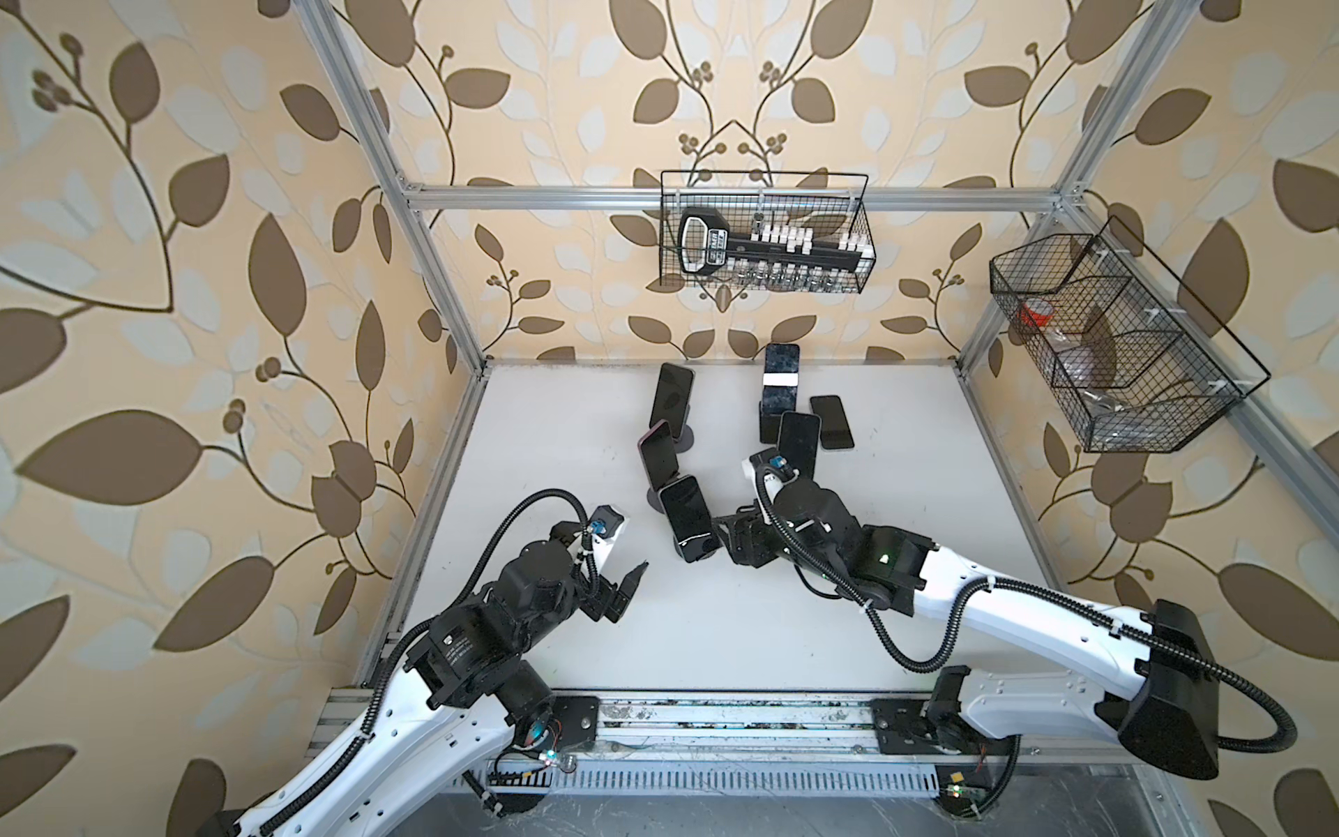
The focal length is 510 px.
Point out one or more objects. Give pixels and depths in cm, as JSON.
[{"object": "back left phone", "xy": [674, 387], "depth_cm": 100.1}, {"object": "red capped clear item", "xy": [1036, 311], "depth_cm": 89.3}, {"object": "back right phone", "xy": [782, 362], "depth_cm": 103.0}]
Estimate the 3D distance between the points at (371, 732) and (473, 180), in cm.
86.4
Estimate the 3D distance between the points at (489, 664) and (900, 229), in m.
0.983
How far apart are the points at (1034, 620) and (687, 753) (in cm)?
51.0
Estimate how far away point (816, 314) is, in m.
1.172
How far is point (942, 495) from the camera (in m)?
1.000
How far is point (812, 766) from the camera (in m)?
0.721
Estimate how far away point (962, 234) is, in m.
1.005
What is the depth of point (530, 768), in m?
0.737
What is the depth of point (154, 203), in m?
0.531
